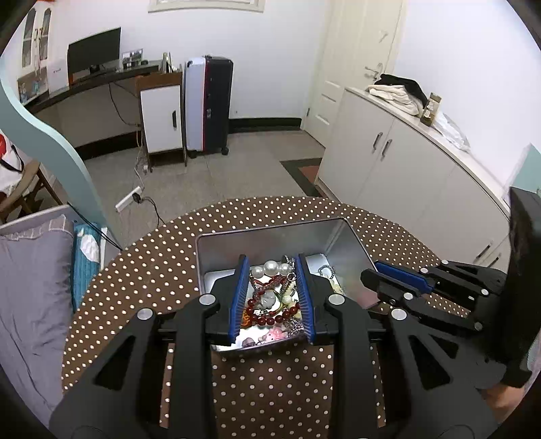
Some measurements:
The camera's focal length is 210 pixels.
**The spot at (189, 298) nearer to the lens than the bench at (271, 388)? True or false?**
False.

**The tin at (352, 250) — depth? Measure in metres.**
Around 0.189 metres.

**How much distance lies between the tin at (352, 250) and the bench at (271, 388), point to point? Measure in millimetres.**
Around 150 millimetres.

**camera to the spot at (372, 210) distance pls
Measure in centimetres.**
Around 107.8 centimetres.

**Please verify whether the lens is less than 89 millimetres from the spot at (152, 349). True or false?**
True.

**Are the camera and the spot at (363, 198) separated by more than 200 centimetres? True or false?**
False.

